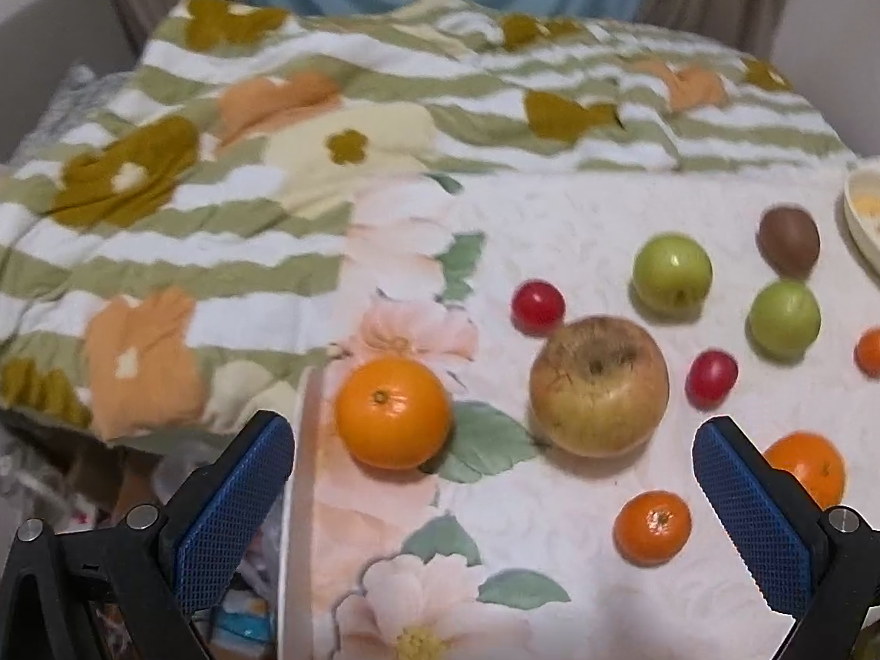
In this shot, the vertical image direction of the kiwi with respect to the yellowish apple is up.
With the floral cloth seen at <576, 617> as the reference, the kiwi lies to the right in the picture.
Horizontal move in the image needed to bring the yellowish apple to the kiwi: right.
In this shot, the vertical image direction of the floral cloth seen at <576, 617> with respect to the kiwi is down.
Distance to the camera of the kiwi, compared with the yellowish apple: farther.
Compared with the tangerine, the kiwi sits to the right in the photo.
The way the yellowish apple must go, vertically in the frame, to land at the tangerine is down.
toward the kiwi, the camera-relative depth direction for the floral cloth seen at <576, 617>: farther
